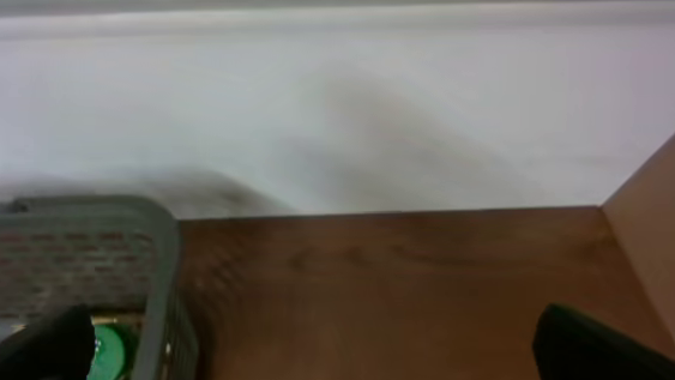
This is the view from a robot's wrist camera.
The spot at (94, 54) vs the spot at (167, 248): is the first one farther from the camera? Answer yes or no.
Yes

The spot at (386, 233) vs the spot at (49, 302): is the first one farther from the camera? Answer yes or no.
Yes

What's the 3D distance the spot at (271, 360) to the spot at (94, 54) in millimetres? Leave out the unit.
453

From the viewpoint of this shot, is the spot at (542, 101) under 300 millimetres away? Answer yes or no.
No

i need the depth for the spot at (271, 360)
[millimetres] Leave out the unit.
550

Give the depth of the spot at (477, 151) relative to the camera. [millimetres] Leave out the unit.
598

